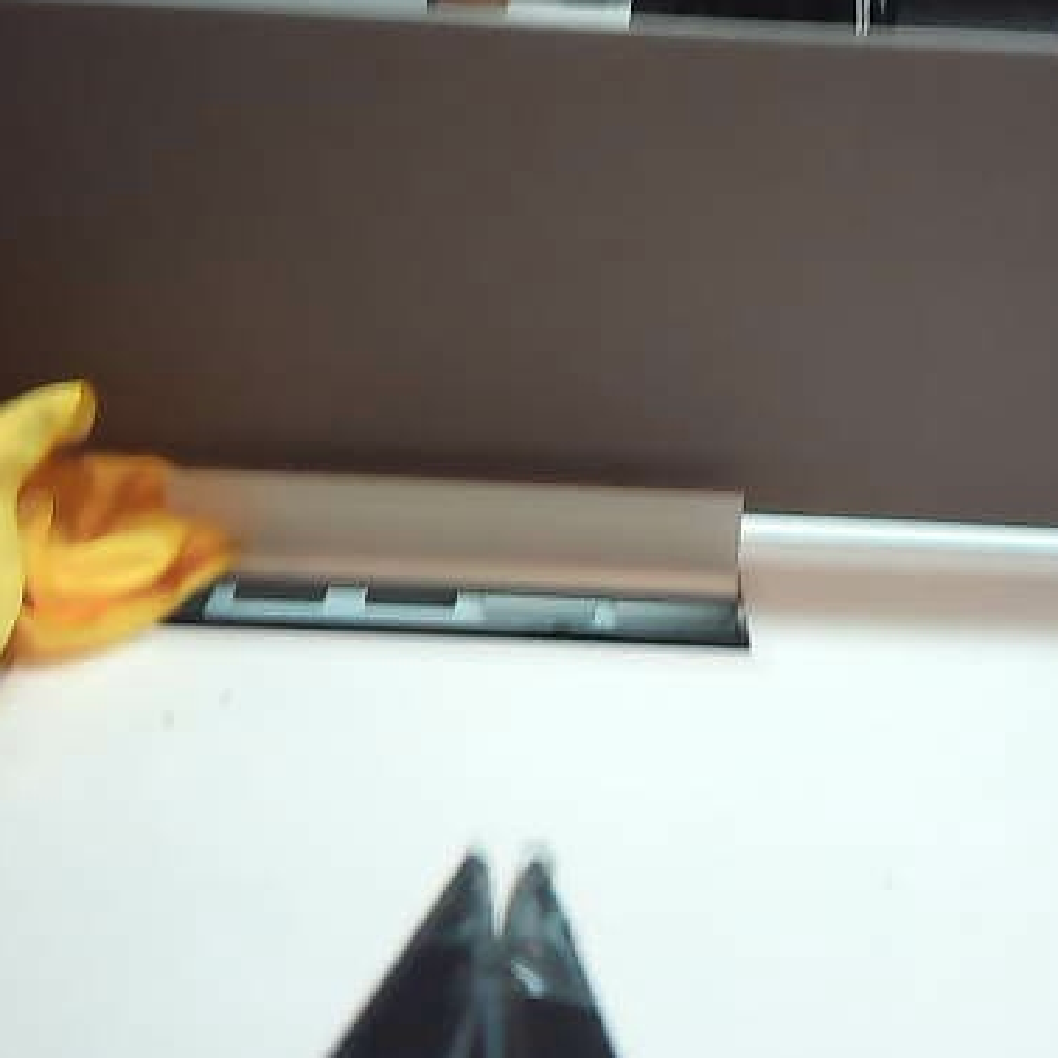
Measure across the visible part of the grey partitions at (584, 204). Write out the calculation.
True size ≈ 28.8 cm
Edges: (573, 478), (592, 35)
Apparent size = √((592 − 573)² + (478 − 35)²) = 443 px
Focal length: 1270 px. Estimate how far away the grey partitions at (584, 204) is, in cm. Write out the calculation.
Depth = focal length × true size / apparent size = 1270 × 28.8 / 443 = 82.6 cm
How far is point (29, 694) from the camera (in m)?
0.685
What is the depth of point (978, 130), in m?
0.757
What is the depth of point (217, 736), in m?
0.660
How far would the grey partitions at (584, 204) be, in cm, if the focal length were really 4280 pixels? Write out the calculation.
Depth = focal length × true size / apparent size = 4280 × 28.8 / 443 = 278.2 cm
